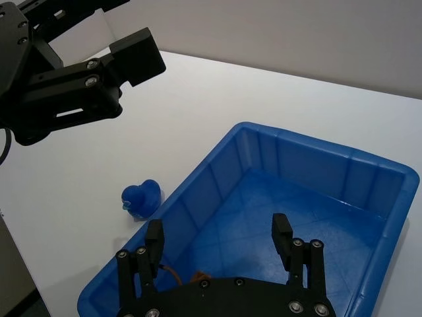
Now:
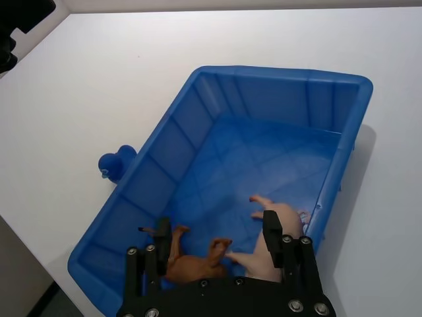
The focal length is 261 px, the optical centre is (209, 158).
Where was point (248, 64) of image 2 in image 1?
[282, 124]
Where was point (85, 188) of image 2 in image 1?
[98, 213]
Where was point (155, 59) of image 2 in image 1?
[191, 101]
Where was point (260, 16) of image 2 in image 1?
[297, 82]
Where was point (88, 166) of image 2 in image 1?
[106, 191]
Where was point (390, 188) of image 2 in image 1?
out of view
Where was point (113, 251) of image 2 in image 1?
hidden
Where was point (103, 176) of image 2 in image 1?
[124, 207]
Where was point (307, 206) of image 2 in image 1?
[333, 284]
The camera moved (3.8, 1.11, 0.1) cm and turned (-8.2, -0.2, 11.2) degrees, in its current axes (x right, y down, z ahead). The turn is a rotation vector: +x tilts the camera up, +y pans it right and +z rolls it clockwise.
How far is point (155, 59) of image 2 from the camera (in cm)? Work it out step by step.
Same point in image 1: (191, 101)
Lens distortion: small
Without the rotation = (191, 101) rotated by (8.2, 0.2, -11.2) degrees = (176, 65)
Shift in x = 176 - 155 = 21 px
Pixels from centre = 176 - 209 = -33 px
Depth = (focal length × move right - pixels from centre × move ahead) / shift = (261 × 3.8 - (-33) × 0.1) / 21 = (991.8 - (-3.3)) / 21 = 995.1 / 21 = 47.4 cm
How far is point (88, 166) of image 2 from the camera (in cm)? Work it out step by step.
Same point in image 1: (106, 191)
Lens distortion: small
Without the rotation = (106, 191) rotated by (8.2, 0.2, -11.2) degrees = (113, 173)
Shift in x = 113 - 88 = 25 px
Pixels from centre = 113 - 209 = -96 px
Depth = (focal length × move right - pixels from centre × move ahead) / shift = (261 × 3.8 - (-96) × 0.1) / 25 = (991.8 - (-9.6)) / 25 = 1001.4 / 25 = 40.1 cm
